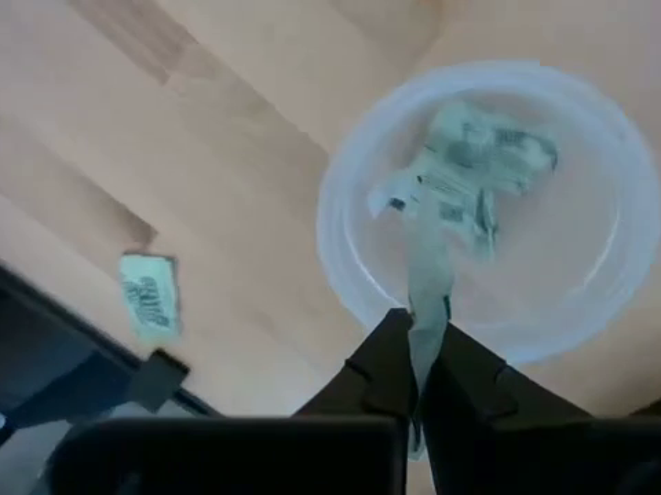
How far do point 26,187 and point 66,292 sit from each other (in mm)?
66

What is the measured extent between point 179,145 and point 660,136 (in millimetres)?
200

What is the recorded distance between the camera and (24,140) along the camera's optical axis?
0.228m

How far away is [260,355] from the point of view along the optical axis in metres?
0.262

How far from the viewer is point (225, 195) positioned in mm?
216

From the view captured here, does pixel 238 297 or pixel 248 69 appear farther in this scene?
pixel 238 297

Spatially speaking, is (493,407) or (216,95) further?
(216,95)

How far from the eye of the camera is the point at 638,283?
0.183 meters

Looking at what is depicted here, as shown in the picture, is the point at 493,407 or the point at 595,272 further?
the point at 595,272

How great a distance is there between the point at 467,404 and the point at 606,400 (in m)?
0.210

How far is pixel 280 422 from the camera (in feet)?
0.118

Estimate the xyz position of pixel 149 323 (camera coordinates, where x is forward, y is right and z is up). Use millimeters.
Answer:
(270, -106, -45)

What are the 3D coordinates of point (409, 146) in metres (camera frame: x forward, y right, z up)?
(0.183, 0.033, 0.042)

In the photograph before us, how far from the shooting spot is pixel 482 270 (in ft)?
0.661

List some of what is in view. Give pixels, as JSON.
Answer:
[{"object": "green-and-white sachet", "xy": [427, 296]}]

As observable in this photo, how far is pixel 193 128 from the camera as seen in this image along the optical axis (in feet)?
0.667

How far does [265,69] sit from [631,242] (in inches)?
6.66

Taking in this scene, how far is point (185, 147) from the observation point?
20.9 cm
